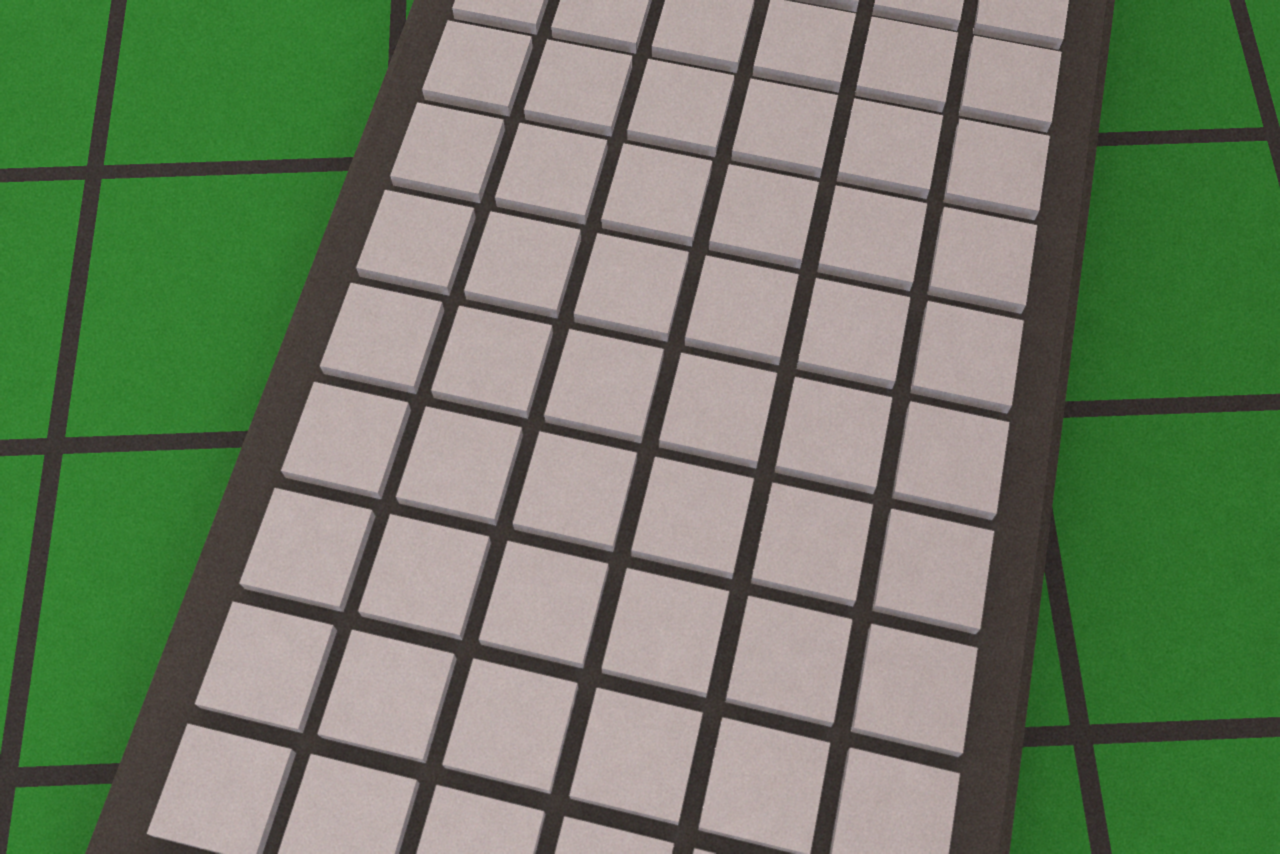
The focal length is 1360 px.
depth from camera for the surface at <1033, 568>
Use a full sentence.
The distance from the camera to the surface at <1033, 568> comes out to 212 mm.
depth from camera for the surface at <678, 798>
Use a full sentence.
The distance from the camera to the surface at <678, 798> comes out to 195 mm.
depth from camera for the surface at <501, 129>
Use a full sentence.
The distance from the camera to the surface at <501, 129> comes out to 243 mm.
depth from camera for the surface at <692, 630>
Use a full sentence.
The distance from the camera to the surface at <692, 630> comes out to 205 mm.
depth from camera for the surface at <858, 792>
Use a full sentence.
The distance from the camera to the surface at <858, 792> comes out to 196 mm.
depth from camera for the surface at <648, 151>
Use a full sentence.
The distance from the camera to the surface at <648, 151> comes out to 240 mm.
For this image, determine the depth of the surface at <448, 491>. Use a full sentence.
The camera is separated from the surface at <448, 491> by 214 mm.
